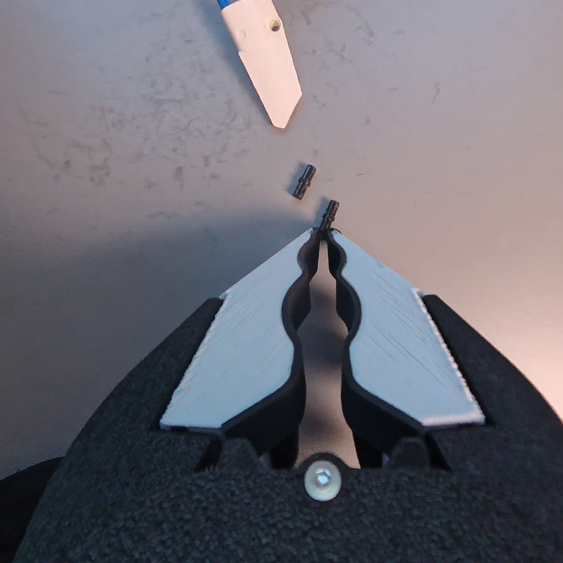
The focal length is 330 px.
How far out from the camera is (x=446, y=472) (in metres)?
0.051

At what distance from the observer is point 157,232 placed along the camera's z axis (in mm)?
164

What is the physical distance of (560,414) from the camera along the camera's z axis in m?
0.138

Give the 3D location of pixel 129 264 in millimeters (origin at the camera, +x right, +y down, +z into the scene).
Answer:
(-68, -8, 165)

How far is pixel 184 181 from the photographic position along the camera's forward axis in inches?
6.40

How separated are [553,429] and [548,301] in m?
0.111

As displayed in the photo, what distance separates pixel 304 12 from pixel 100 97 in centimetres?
10.6

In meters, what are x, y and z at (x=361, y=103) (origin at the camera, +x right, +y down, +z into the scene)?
(0.039, -0.086, 0.152)

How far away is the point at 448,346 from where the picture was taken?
76mm

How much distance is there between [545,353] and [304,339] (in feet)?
0.365

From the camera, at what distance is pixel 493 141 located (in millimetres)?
143

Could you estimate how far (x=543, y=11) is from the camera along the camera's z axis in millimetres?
140

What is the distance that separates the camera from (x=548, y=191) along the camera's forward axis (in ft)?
0.456

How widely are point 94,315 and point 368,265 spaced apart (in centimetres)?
13.0

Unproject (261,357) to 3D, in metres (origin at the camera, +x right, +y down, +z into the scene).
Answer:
(-0.004, 0.017, 0.080)

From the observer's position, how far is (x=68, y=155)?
17.0cm
